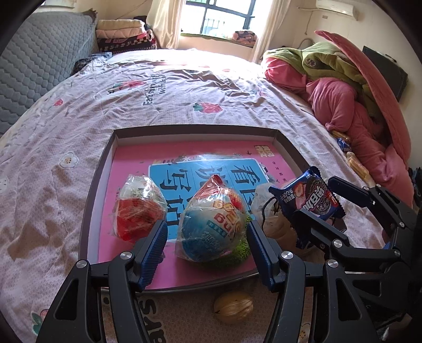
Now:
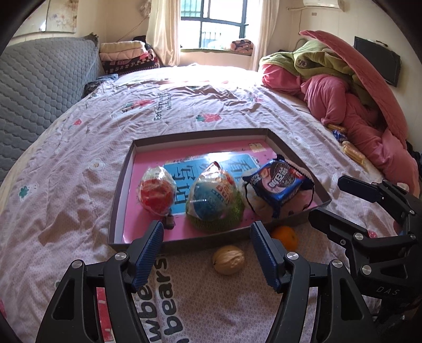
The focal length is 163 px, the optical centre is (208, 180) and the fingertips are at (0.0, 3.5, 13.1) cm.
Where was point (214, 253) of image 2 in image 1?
[218, 302]
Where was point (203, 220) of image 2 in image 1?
[199, 262]
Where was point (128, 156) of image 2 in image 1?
[106, 150]
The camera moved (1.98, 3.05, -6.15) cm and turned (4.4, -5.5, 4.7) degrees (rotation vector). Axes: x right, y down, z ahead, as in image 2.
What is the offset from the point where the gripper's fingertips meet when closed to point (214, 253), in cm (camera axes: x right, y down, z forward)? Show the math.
Same point in image 1: (218, 302)
Lens distortion: too large to triangulate
Estimated depth ≈ 16.1 cm
Right of the camera ≈ 0.7 cm
Down from the camera ≈ 7.7 cm
Offset = (right, down, depth) − fingertips = (0.7, 7.7, 16.1) − (0.0, 3.5, 13.1) = (0.7, 4.2, 3.0) cm
Between the fingers? no
